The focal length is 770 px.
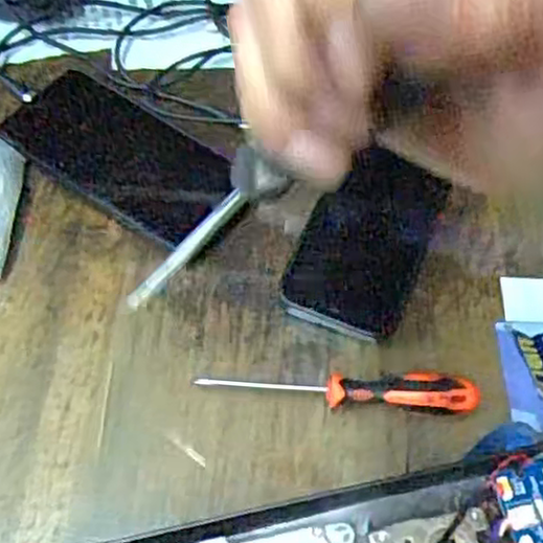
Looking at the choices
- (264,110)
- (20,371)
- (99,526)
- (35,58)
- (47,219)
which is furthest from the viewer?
(35,58)

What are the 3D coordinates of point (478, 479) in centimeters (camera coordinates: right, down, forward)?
(9.9, 9.9, 35.8)

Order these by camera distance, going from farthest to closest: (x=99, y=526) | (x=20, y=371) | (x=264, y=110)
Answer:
(x=20, y=371) > (x=99, y=526) > (x=264, y=110)

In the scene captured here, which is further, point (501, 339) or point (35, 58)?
point (35, 58)

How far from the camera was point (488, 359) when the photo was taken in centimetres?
45.6

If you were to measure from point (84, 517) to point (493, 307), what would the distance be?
0.881ft

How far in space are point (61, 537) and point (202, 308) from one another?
0.491 feet

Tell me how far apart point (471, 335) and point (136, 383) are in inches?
7.97

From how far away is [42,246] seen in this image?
490 millimetres

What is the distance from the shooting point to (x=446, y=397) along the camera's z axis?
0.414 m

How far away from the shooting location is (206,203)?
50.5 cm

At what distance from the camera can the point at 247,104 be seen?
0.203 m

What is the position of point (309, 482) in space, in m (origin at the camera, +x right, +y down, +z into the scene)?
(0.020, 0.114, 0.410)

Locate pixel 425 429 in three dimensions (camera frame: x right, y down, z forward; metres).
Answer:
(0.087, 0.089, 0.426)

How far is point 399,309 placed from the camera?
467 mm

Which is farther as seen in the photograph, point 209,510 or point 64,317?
point 64,317

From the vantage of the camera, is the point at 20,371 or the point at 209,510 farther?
the point at 20,371

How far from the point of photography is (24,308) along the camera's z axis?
0.468 meters

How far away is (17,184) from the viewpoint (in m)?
0.479

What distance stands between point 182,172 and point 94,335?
0.411 ft

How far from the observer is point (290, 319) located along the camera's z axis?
46.3 centimetres

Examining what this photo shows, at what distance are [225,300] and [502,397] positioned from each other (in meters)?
0.174

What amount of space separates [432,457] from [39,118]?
339 millimetres
